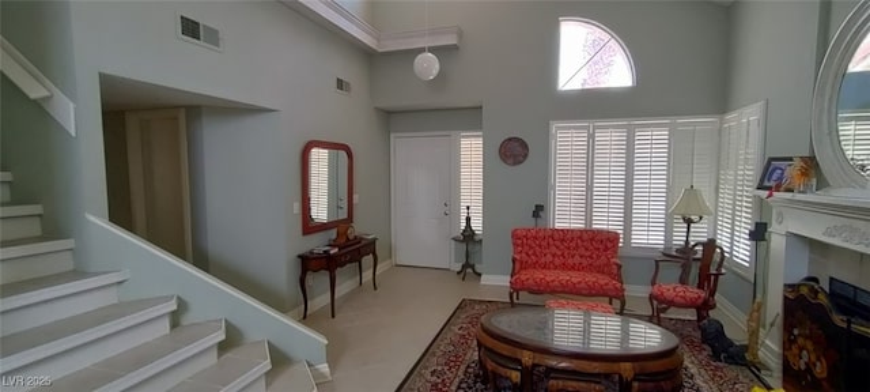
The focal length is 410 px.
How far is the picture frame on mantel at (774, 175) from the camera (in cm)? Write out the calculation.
Edges: (756, 189), (793, 157)
Actual size ≈ 38.8 cm
Size in the image = √((793 - 756)² + (189 - 157)²) = 49 px
Depth = focal length · actual size / size in the image = 410 · 38.8 / 49 = 324.7 cm
